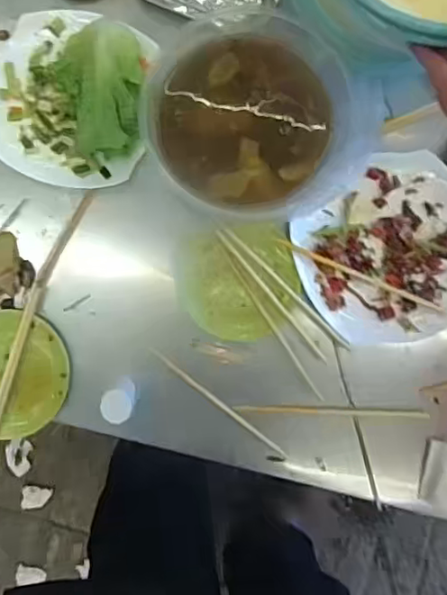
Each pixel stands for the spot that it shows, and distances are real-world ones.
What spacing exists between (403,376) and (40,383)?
0.425 meters

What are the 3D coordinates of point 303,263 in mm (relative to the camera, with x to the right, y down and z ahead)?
(91, -44, 710)

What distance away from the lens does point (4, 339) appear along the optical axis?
2.285ft

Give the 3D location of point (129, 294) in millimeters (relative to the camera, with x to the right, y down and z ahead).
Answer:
(-126, -6, 780)

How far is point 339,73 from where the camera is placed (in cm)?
62.3

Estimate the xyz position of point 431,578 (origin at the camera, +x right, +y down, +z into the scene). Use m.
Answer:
(0.380, 0.513, 1.295)

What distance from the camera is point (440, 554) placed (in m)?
1.293

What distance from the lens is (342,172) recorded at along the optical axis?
70.0cm

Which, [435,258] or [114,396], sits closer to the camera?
[114,396]

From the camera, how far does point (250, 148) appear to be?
645 mm

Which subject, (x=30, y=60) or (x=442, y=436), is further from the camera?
(x=442, y=436)

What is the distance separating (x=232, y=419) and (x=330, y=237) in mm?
246

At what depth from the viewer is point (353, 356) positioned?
735mm

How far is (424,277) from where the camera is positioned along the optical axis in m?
0.731

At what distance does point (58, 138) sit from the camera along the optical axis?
669mm

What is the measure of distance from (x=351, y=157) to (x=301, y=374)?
0.259m

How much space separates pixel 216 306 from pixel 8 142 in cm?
32.0

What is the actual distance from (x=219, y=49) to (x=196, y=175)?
0.146 metres

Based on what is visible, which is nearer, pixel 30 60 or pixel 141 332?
pixel 30 60

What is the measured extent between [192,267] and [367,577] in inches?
33.66

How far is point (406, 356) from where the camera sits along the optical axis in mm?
738
